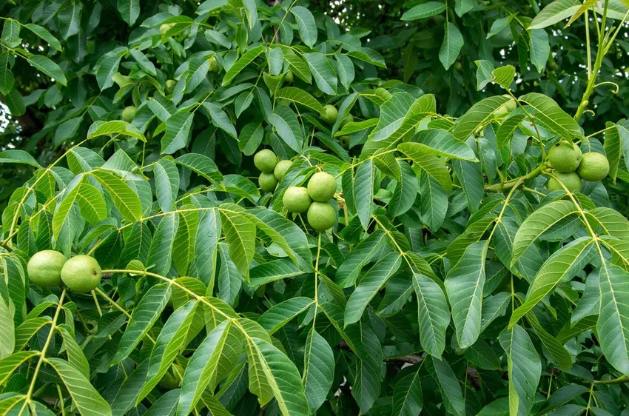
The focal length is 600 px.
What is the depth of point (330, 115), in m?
2.603
